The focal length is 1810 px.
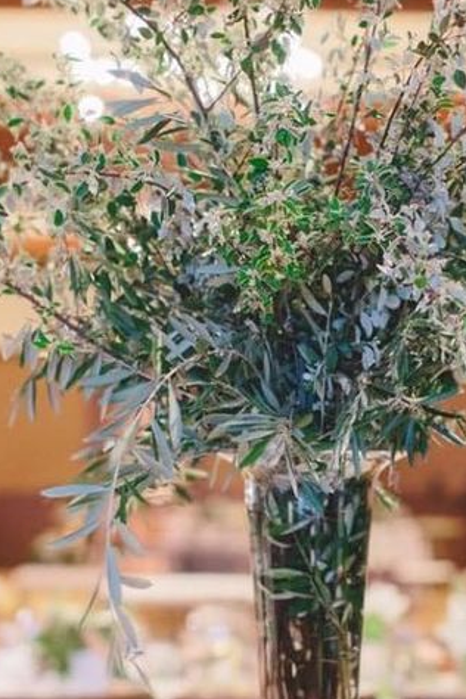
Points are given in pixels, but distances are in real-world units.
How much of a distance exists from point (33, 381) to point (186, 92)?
42 centimetres

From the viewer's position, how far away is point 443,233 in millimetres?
2113

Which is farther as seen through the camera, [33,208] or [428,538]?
[428,538]

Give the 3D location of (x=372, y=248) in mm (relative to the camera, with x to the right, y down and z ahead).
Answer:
(168, -121, 2190)

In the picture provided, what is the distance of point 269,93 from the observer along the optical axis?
7.18 feet

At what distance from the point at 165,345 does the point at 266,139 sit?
0.90ft

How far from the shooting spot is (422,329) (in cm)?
218

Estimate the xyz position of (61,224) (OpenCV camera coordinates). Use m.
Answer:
(-0.20, -0.15, 2.19)

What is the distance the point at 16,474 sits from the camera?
19.8 metres

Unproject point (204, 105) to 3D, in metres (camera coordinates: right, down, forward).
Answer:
(-0.03, -0.29, 2.22)

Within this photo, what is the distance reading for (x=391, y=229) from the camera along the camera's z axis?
6.84 ft

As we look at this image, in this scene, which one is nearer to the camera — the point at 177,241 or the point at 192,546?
the point at 177,241

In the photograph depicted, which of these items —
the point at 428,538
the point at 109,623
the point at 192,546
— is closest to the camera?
the point at 109,623

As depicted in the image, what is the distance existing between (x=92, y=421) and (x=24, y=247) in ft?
53.3

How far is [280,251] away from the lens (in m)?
2.08

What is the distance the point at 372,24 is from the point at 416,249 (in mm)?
325

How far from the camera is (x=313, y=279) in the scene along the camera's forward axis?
2.20m

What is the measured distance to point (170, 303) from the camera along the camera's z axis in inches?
87.8

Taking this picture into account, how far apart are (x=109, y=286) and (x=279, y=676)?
553 millimetres

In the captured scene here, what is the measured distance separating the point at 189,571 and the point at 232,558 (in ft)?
1.10

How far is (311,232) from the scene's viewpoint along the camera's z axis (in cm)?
216

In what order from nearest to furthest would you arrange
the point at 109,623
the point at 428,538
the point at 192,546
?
the point at 109,623
the point at 192,546
the point at 428,538

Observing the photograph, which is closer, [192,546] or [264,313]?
[264,313]
